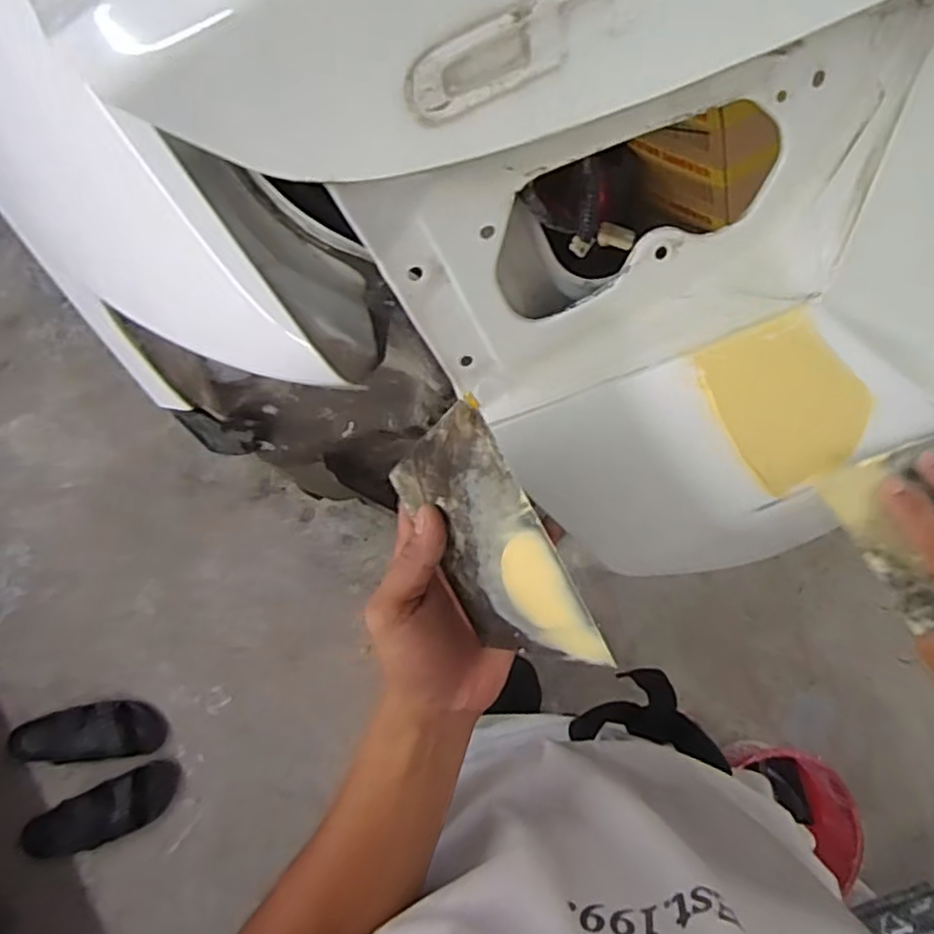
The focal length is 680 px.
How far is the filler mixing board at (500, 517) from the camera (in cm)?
35.0
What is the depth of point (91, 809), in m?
1.310
